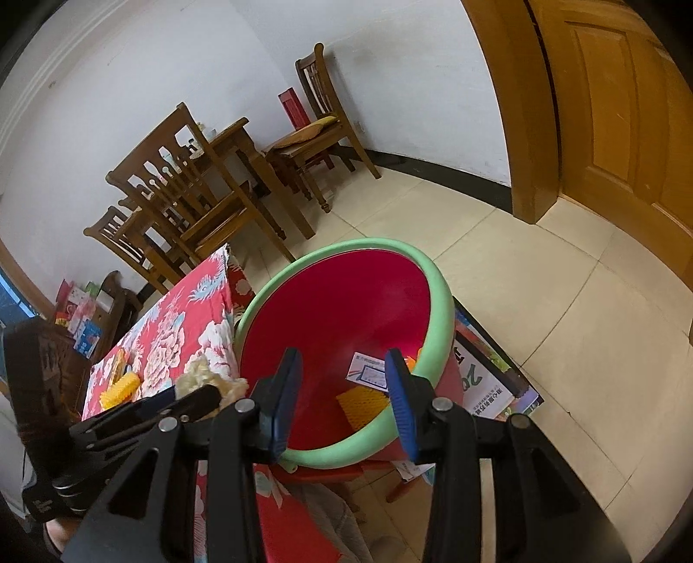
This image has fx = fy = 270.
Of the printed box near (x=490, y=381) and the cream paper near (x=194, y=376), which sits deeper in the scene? The printed box is farther.
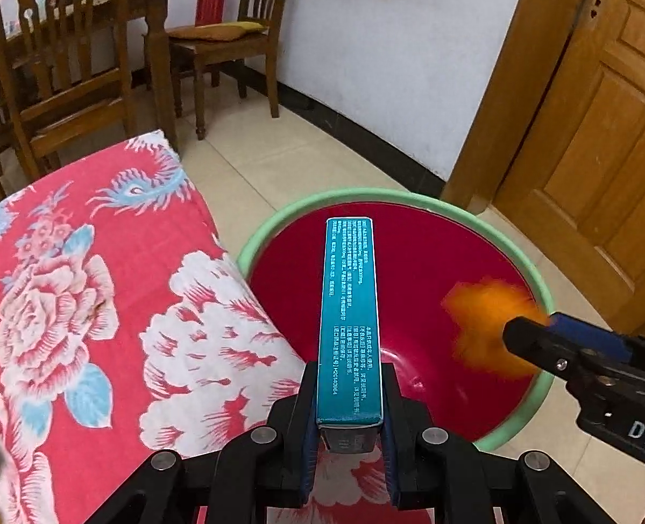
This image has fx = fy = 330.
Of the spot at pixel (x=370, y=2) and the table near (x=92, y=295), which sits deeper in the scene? The spot at pixel (x=370, y=2) is farther.
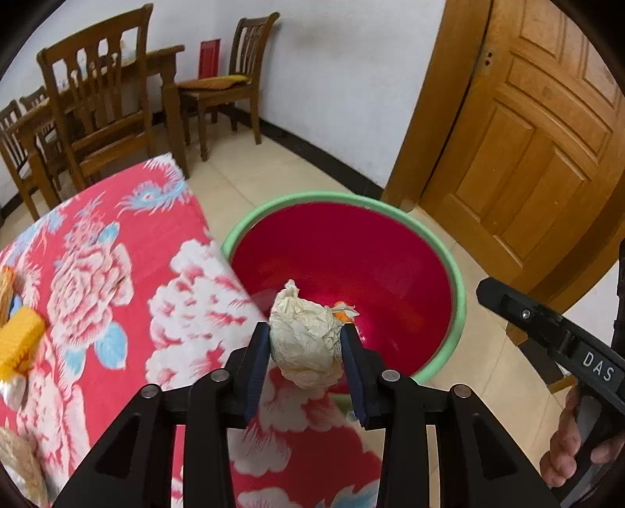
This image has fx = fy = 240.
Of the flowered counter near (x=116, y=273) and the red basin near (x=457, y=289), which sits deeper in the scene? The red basin is farther.
